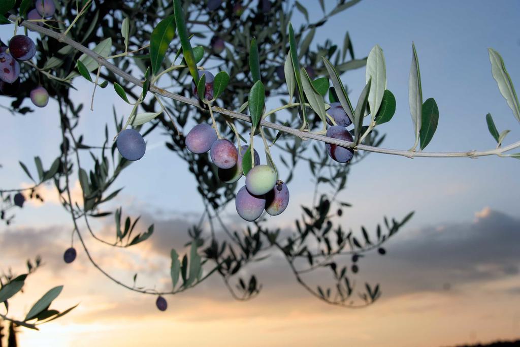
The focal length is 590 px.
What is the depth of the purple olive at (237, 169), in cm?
37.6
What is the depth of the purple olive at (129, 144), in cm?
38.4
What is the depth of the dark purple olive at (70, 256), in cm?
86.4
